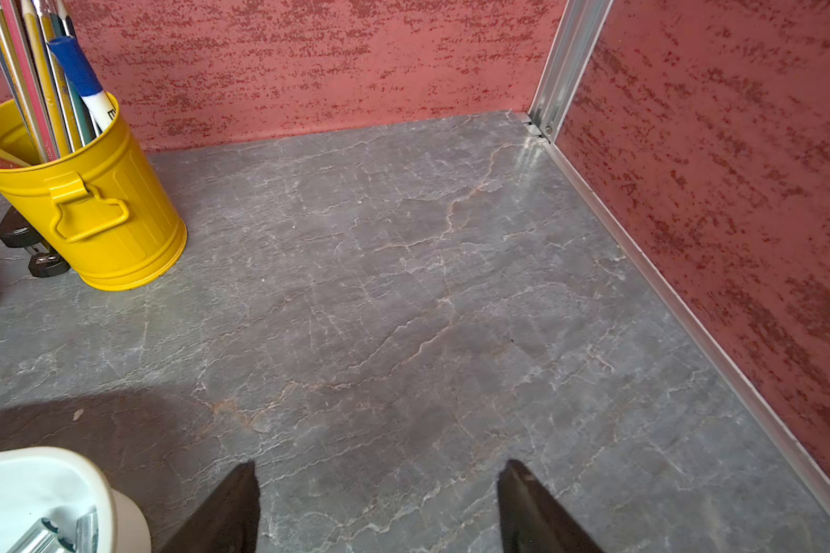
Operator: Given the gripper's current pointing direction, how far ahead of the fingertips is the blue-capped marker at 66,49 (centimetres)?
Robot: 20.1 cm
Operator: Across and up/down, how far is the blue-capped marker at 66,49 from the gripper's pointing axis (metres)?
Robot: left by 0.199 m, up by 0.109 m
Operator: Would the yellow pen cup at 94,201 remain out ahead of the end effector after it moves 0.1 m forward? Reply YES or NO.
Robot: YES
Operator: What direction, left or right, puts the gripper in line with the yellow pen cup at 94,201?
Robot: left
